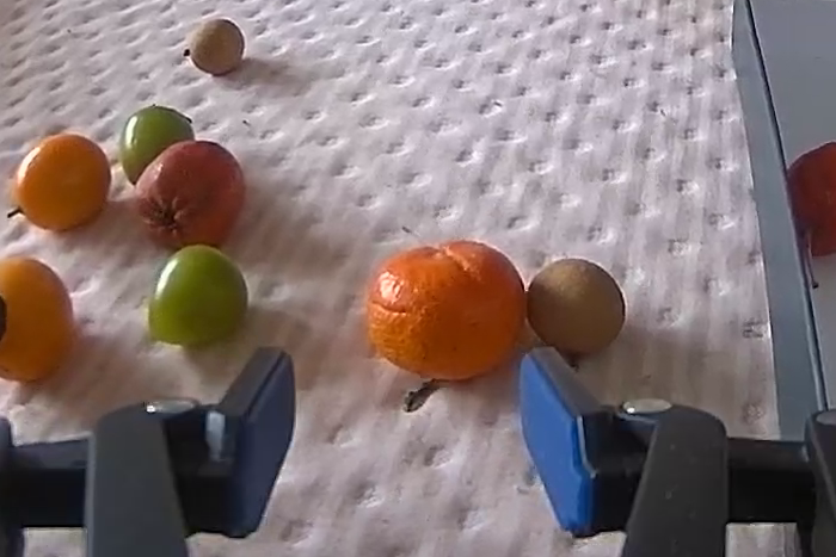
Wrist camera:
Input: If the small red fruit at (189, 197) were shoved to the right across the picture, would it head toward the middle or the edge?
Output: the middle
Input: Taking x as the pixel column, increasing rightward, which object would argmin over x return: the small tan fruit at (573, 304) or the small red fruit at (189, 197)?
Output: the small red fruit
